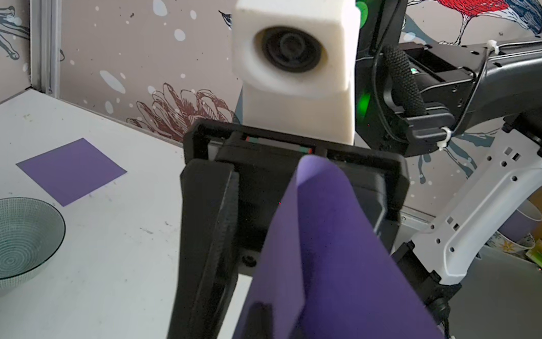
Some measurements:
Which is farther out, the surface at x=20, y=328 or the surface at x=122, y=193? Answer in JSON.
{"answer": "surface at x=122, y=193"}
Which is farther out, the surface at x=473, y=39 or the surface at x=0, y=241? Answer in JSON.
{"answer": "surface at x=473, y=39"}
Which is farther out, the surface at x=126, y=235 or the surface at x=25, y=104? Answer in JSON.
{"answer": "surface at x=25, y=104"}
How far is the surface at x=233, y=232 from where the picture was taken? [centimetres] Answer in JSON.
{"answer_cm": 14.9}
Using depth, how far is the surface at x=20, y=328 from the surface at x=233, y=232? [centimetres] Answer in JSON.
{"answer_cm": 39.6}
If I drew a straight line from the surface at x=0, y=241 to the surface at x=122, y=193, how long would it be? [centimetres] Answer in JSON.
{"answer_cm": 17.8}
